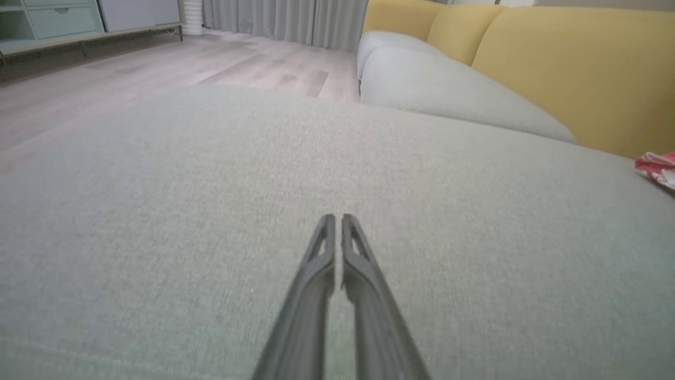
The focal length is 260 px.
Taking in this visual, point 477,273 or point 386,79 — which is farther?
point 386,79

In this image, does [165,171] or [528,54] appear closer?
[165,171]

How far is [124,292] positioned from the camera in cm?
15.4

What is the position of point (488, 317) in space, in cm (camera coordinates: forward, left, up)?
(17.2, -10.4, -8.0)

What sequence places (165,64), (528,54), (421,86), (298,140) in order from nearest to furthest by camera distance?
(298,140) → (421,86) → (528,54) → (165,64)

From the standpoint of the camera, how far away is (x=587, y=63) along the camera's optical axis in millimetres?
724

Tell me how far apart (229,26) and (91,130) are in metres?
3.87

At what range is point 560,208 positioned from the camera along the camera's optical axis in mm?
263

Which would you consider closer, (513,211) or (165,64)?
(513,211)

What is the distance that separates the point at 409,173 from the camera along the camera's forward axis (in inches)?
10.75

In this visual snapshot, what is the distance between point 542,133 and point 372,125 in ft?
1.88

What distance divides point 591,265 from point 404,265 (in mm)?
172

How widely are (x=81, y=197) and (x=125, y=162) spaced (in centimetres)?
5.0

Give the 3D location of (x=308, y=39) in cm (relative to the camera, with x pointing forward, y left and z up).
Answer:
(329.6, 36.2, 209.6)

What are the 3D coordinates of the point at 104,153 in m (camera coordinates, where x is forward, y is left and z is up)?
(0.245, 0.229, 0.047)

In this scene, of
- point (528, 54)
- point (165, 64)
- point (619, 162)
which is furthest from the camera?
point (165, 64)

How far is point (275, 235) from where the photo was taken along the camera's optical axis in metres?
0.20

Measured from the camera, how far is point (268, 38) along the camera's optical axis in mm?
3290

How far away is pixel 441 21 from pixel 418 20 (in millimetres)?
345

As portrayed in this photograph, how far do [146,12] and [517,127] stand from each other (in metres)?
2.63

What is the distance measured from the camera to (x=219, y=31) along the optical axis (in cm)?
315.6

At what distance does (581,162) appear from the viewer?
374 millimetres

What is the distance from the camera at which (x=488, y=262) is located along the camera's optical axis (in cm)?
20.1
